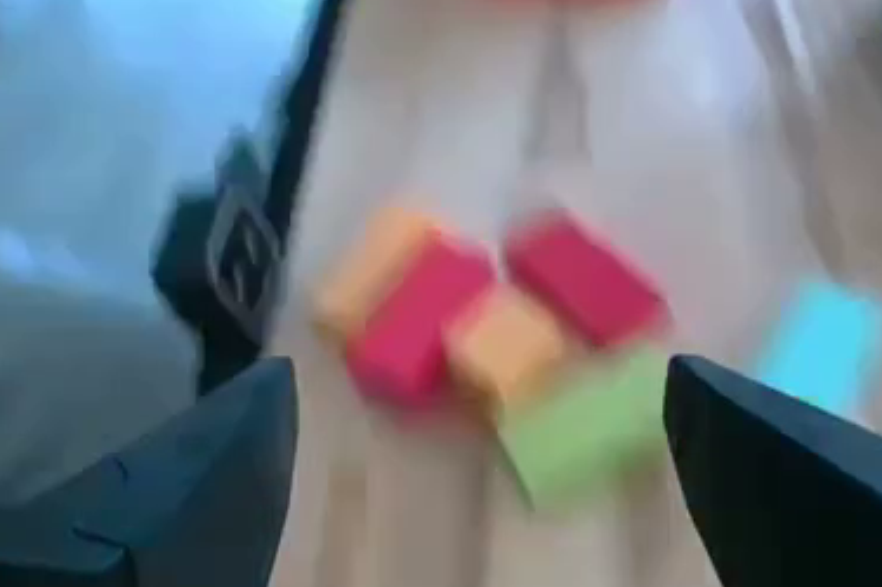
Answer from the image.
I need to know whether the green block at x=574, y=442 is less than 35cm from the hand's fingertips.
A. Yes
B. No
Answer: A.
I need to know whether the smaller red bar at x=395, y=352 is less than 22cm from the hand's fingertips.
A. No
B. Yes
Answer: B.
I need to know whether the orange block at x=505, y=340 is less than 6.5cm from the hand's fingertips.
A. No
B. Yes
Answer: A.
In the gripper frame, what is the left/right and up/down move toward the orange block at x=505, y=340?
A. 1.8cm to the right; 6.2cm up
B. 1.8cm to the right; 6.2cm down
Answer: B.
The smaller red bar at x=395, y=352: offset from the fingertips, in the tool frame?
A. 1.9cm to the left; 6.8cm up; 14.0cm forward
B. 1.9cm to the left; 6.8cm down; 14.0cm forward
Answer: B.
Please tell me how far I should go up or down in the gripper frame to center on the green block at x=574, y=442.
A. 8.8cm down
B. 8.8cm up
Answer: A.
